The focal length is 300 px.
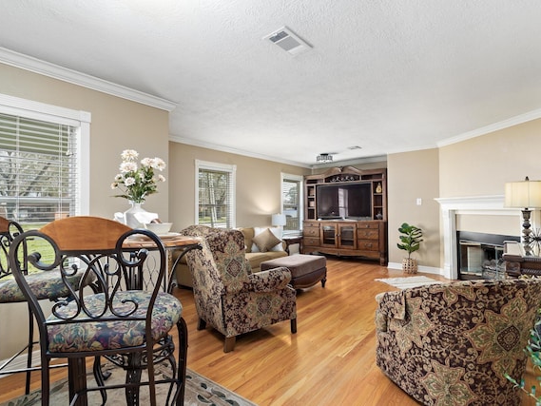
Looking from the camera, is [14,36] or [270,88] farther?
[270,88]

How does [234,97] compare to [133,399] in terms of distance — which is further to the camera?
[234,97]

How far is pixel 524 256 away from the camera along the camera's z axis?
230cm

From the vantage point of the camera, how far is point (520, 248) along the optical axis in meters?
2.67

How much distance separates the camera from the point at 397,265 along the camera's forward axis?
5.83 m

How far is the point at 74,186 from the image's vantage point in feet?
8.40

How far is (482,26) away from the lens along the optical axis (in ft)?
6.30

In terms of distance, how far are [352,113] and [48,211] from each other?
128 inches

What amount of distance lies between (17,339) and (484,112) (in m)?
5.11

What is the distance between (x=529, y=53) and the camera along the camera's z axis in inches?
89.3

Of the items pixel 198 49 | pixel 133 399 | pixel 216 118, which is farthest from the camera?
pixel 216 118

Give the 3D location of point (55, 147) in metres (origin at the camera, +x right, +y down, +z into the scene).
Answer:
(-1.79, -0.46, 2.47)

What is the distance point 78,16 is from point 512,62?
3.13 metres

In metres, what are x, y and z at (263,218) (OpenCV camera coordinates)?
(-0.14, 0.32, 6.37)

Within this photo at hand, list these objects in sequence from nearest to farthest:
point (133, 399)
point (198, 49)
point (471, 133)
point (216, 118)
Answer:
1. point (133, 399)
2. point (198, 49)
3. point (216, 118)
4. point (471, 133)

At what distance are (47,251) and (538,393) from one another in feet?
12.0

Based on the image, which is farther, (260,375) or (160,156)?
(160,156)

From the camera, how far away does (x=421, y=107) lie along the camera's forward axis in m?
3.44

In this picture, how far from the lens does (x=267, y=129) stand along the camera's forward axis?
4332mm

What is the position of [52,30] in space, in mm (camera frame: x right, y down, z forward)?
(-1421, -1123, 1939)

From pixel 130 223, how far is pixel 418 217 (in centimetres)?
518

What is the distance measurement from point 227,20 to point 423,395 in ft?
8.29

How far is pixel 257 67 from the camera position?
2.45m
